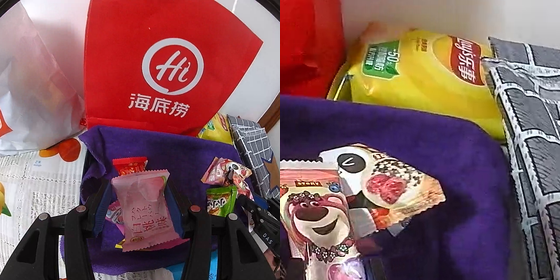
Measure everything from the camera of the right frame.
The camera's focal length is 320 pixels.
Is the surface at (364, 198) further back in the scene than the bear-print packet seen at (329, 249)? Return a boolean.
True
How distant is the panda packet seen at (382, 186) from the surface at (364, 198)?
About 9 mm
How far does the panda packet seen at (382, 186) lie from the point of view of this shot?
About 138 mm
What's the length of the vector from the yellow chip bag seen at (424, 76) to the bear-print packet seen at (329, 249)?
About 171 mm
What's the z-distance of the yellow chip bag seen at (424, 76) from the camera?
About 248 mm
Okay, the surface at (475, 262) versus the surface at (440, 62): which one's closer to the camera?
The surface at (475, 262)
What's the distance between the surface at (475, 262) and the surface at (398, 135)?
About 104 mm
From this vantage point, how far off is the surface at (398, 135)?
About 222 mm
